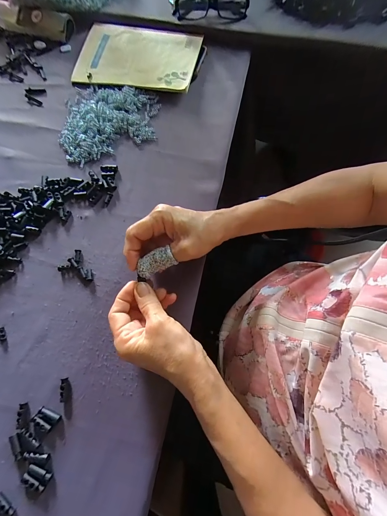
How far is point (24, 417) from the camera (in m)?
0.265
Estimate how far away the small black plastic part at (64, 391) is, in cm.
27.5
